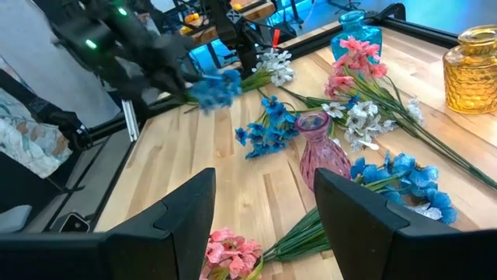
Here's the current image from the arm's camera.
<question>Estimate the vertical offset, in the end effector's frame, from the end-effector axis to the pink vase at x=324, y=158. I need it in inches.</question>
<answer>In gripper coordinates, the vertical correction needed to align with the pink vase at x=324, y=158 is 2.6 inches down.</answer>
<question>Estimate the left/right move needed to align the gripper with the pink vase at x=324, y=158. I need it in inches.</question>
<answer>The left/right gap between the gripper fingers and the pink vase at x=324, y=158 measures 3.0 inches right.</answer>
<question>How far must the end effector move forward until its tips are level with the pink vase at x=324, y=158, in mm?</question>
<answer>The approach-axis offset between the TCP and the pink vase at x=324, y=158 is 165 millimeters.</answer>
